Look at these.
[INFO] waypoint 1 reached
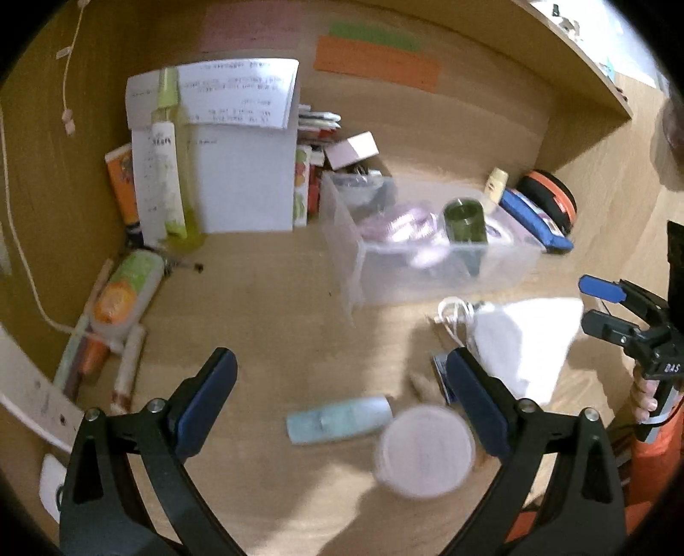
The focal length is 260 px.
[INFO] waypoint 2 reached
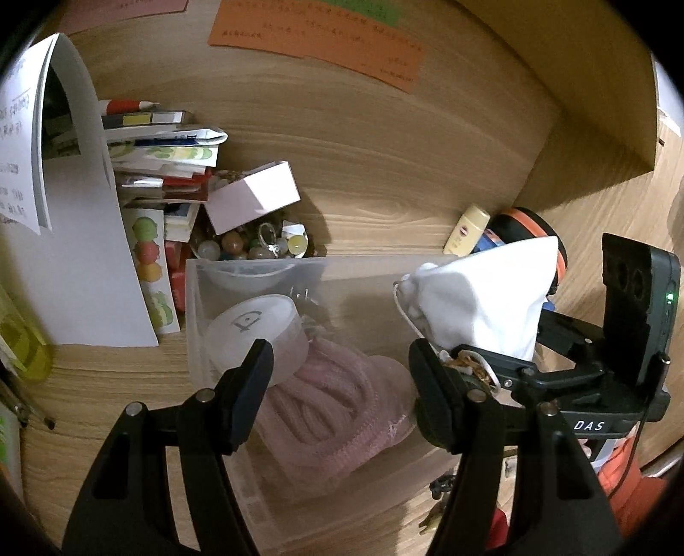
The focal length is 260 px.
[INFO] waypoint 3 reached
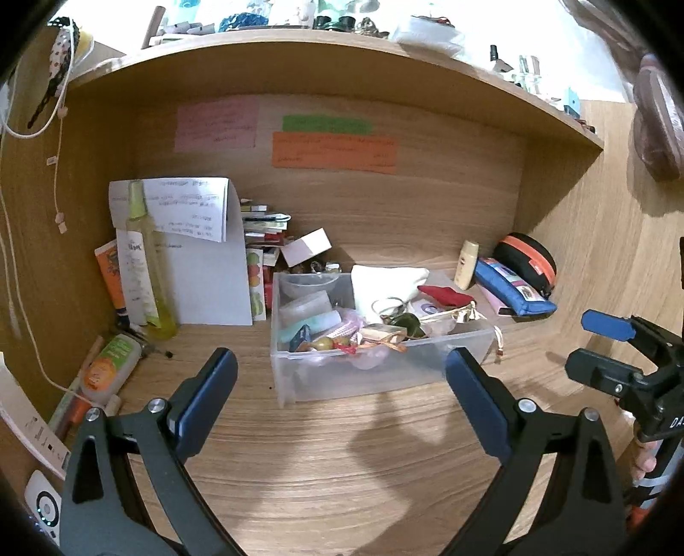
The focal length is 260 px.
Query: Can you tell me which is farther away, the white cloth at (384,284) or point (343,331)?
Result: The white cloth at (384,284).
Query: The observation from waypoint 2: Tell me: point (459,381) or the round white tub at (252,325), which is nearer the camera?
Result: Point (459,381).
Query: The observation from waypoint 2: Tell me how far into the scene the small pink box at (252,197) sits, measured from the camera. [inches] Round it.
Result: 7 inches.
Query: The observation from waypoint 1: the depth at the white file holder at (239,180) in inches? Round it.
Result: 11 inches.
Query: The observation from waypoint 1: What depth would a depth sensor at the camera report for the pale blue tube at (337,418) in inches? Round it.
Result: 6 inches.
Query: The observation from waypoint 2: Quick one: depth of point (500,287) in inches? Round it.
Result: 5 inches.
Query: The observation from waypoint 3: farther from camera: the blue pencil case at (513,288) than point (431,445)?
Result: Yep.
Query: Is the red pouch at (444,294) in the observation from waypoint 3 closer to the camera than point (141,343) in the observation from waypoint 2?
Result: Nope.
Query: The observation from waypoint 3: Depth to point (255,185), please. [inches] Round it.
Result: 16 inches.
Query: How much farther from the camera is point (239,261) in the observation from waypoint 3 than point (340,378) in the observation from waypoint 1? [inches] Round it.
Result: 5 inches.
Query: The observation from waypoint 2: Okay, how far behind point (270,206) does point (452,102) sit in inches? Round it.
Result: 2 inches.
